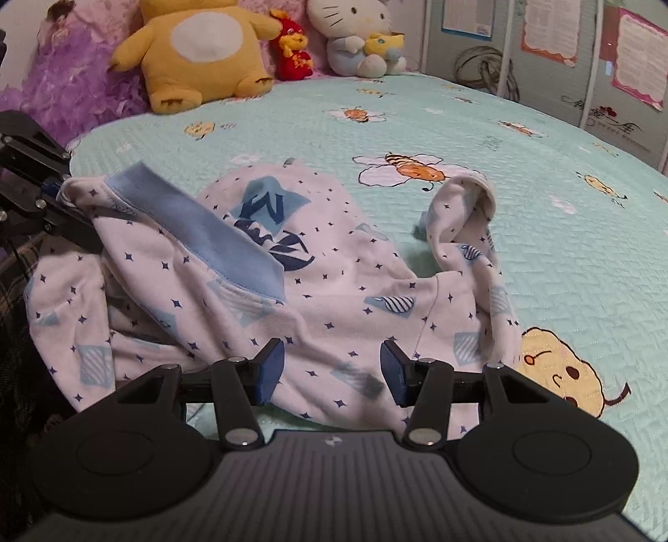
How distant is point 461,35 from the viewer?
1729 millimetres

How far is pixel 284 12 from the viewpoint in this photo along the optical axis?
1003 mm

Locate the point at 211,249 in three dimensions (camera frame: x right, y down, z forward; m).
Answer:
(-0.066, -0.013, 0.156)

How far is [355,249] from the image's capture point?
25.2 cm

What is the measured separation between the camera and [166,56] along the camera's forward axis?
64.1 cm

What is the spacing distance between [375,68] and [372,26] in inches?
9.29

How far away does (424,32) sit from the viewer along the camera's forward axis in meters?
1.911

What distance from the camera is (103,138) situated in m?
0.589

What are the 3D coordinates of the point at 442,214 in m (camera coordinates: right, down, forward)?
(0.084, -0.046, 0.233)

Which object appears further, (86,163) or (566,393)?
(86,163)

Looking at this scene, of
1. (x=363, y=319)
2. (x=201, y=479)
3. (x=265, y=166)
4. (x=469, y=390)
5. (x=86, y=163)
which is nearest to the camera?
(x=201, y=479)

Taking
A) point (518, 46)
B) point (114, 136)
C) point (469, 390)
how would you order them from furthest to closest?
point (518, 46) > point (114, 136) > point (469, 390)

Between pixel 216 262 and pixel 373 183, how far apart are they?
279 mm

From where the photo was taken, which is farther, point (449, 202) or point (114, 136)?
point (114, 136)

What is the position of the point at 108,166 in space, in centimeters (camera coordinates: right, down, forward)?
(-44.1, -20.7, 46.2)

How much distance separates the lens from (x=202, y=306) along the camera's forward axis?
0.148 meters

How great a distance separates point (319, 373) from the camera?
0.147 meters

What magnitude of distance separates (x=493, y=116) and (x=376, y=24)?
2.630 ft

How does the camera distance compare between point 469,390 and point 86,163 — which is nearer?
point 469,390

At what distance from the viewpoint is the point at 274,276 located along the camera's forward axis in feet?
0.498

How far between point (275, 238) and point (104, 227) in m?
0.135

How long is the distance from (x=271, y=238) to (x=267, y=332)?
0.377 feet

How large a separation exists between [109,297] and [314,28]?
1.511 metres
